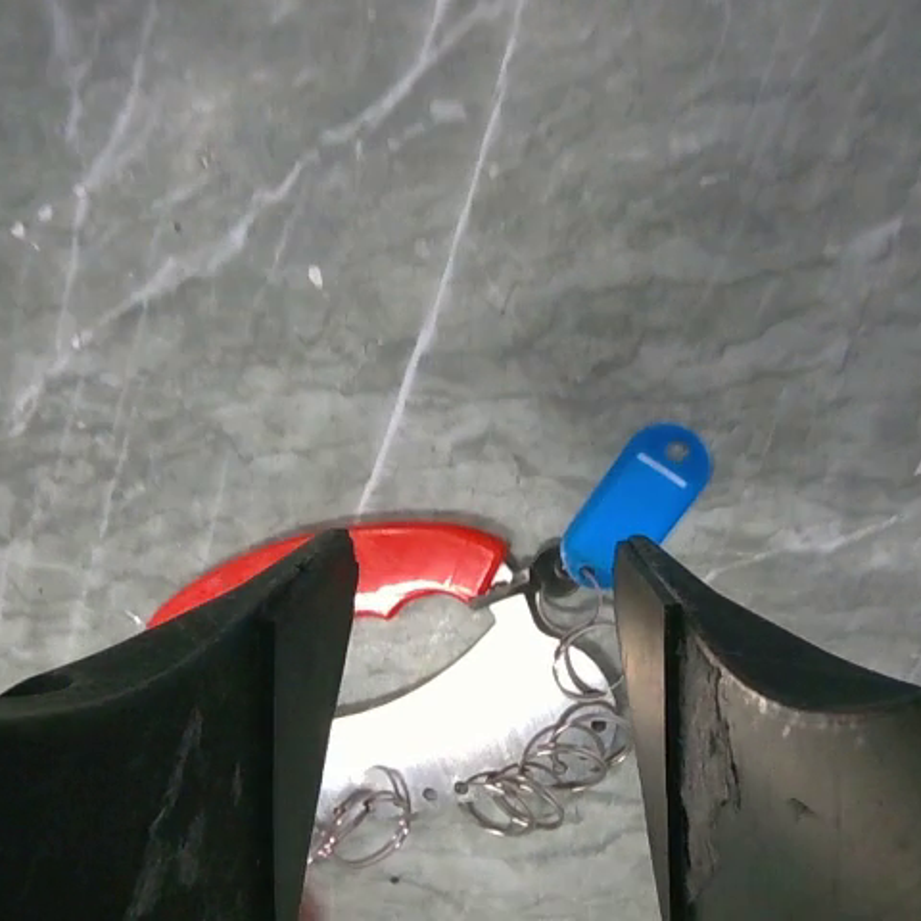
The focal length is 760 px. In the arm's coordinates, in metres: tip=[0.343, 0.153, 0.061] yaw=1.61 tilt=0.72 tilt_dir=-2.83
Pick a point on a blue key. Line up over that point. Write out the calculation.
Blue key: at (659, 474)
Where the gripper would land: (546, 482)
Gap right in the image ≈ 0.029 m
Gap up in the image ≈ 0.004 m
Image right, in the arm's axes = (cos(yaw), sin(yaw)) = (cos(1.61), sin(1.61)) = (-0.039, 0.999)
Image up, in the arm's axes = (-sin(yaw), cos(yaw)) = (-0.999, -0.039)
Move = gap right × image right + gap up × image up = 0.029 × (-0.039, 0.999) + 0.004 × (-0.999, -0.039) = (-0.005, 0.029) m
Goal = tip + move = (0.343, 0.153) + (-0.005, 0.029) = (0.338, 0.182) m
Length of the move = √((-0.005)² + 0.029²) = 0.029 m
Already lined up (within 0.02 m)? 0.029 ≥ 0.02, so no
